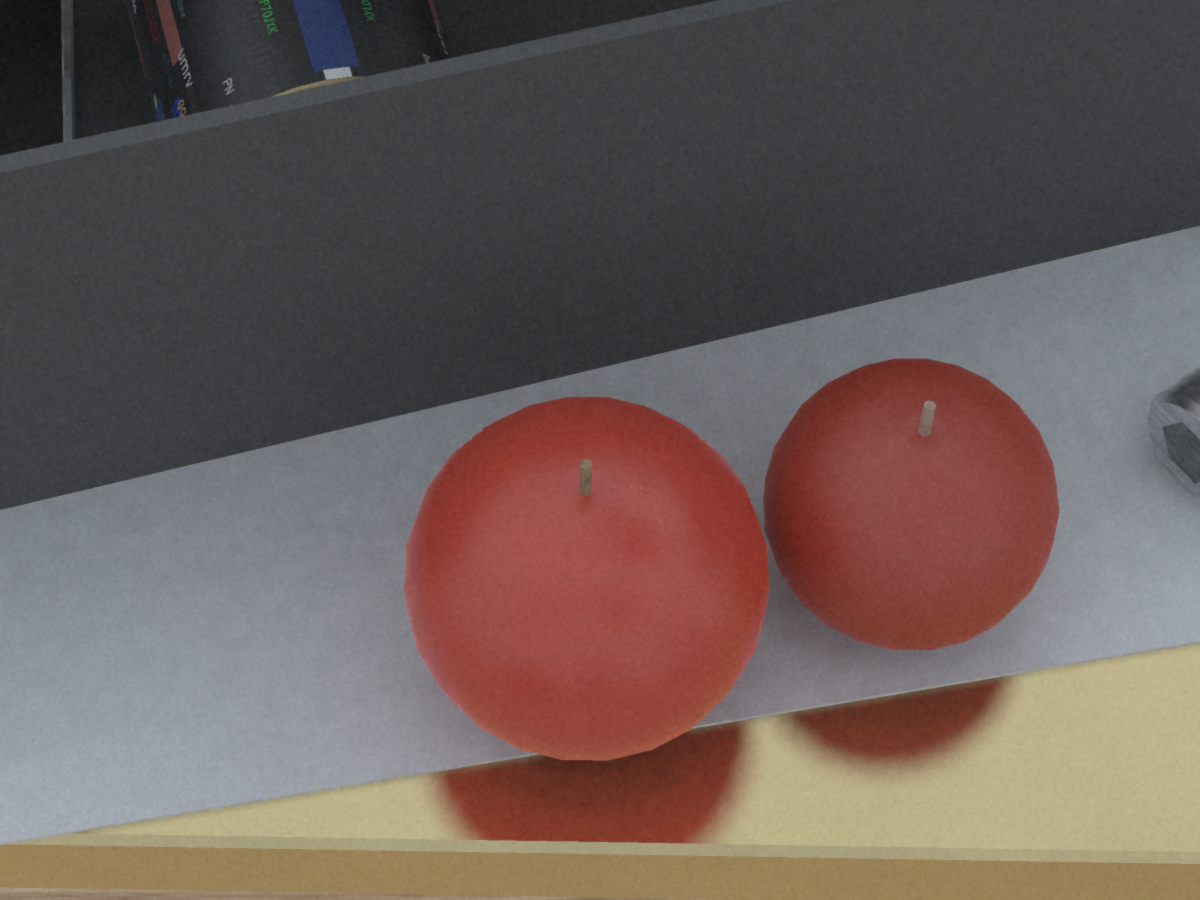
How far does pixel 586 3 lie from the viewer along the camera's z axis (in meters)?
0.689

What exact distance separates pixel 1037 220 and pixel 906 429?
0.347ft

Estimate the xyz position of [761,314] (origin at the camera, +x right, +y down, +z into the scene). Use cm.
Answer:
(4.0, -3.3, 63.0)

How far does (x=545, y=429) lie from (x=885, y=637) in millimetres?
89

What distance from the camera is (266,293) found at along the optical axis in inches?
22.32

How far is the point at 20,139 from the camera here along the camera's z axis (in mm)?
653

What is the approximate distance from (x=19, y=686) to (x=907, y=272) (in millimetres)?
236

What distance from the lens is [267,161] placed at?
530 millimetres

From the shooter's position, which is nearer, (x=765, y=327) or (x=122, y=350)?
(x=122, y=350)

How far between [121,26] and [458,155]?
0.582ft

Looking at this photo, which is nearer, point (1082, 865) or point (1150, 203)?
point (1082, 865)

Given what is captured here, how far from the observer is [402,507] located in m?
0.608

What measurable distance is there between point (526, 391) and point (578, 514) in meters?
0.108

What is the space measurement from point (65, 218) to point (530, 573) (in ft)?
0.396

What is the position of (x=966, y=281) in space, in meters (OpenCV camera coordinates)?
(0.092, -0.042, 0.644)

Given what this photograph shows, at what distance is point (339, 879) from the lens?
22.79 inches

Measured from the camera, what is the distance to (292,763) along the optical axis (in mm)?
572

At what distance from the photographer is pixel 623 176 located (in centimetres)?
56.8

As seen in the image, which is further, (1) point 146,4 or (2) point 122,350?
(1) point 146,4

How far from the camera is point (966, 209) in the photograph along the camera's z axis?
61.7cm

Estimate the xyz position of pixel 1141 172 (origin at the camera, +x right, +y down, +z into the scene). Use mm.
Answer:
(132, -68, 625)
